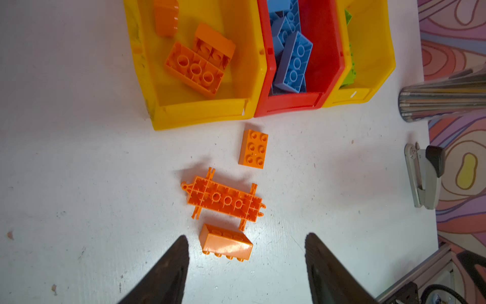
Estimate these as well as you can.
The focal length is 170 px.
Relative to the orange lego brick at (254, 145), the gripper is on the left.
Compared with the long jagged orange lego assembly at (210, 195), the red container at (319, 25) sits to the right in the photo.
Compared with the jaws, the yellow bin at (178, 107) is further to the left in the image.
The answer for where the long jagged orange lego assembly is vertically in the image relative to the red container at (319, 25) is down.
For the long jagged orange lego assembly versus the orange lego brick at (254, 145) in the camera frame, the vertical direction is down.
